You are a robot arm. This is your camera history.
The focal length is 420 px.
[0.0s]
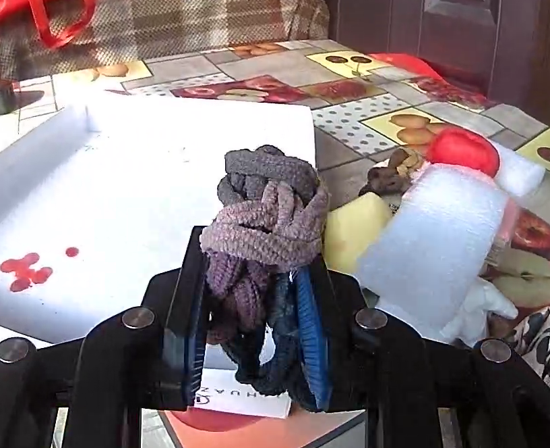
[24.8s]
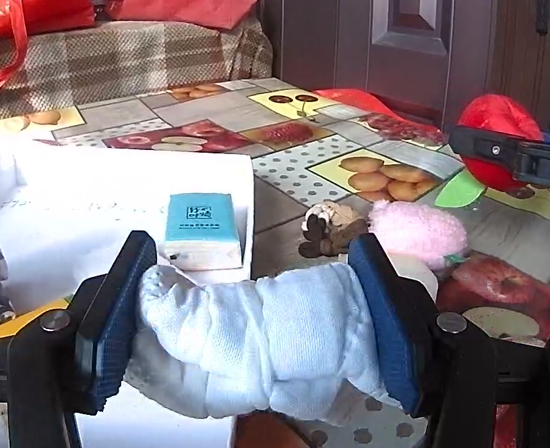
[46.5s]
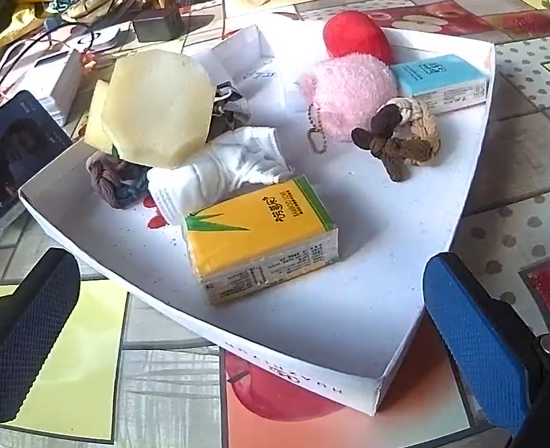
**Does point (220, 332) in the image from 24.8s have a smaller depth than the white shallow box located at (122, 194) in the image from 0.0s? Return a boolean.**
true

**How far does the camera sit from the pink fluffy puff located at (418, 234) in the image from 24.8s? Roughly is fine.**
27cm

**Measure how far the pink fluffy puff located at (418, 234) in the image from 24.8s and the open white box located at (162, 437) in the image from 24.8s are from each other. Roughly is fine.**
20cm

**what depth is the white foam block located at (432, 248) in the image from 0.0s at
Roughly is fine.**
20cm

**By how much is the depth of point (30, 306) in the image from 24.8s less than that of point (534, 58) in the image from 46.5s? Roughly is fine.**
11cm

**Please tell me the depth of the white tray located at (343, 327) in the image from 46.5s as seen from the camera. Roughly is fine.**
19cm

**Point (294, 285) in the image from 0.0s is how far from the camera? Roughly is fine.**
10cm

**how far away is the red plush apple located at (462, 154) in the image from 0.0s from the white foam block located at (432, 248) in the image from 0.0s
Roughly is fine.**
16cm

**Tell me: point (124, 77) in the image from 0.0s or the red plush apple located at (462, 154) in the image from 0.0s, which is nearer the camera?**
the red plush apple located at (462, 154) in the image from 0.0s

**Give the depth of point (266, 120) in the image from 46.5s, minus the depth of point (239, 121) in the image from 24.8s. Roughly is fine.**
-25cm

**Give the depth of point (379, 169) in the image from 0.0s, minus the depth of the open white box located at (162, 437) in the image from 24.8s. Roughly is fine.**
17cm

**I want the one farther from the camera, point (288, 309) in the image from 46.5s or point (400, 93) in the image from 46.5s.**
point (400, 93) in the image from 46.5s

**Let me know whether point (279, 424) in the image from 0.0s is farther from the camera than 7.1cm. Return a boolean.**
true

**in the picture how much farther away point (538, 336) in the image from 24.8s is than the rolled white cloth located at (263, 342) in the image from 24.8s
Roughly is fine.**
14cm

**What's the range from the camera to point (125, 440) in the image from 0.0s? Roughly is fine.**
6cm

